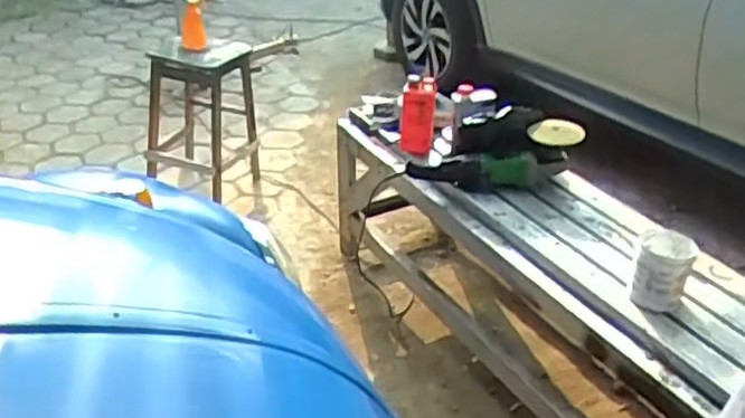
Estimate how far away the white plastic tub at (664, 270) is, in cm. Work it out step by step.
Edge pixels: (674, 230), (643, 309)
Actual size ≈ 16.8 cm
Apparent size = √((674 - 643)² + (309 - 230)²) = 85 px
Focal length ≈ 730 px
Depth = focal length × actual size / apparent size = 730 × 16.8 / 85 = 144.3 cm
